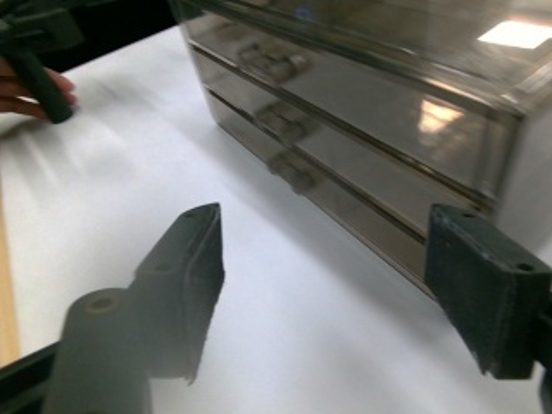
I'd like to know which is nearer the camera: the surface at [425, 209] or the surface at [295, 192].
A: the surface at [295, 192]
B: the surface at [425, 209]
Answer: B
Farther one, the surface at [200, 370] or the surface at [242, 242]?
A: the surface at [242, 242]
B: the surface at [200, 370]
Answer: A
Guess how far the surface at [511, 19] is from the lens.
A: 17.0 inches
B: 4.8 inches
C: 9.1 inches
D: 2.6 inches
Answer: B
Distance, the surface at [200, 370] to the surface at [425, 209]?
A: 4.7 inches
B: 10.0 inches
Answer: A
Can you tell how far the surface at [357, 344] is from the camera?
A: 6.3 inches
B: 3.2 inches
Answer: A
